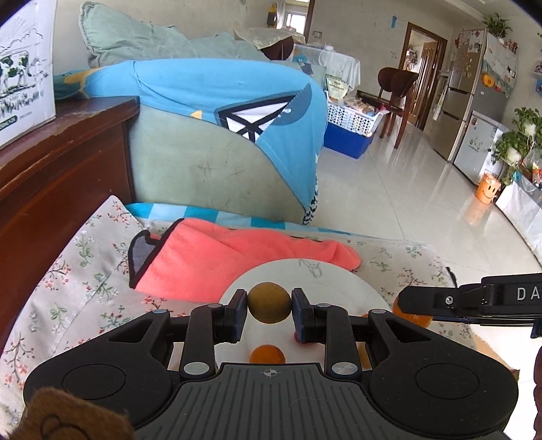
Report the depth value at the smooth white plate at (339, 281). Answer: 0.303 m
How far is pixel (346, 203) from where the picture was taken? Answer: 1.168 m
Which has more distance from the camera: pixel (188, 176) or pixel (373, 336)? Answer: pixel (188, 176)
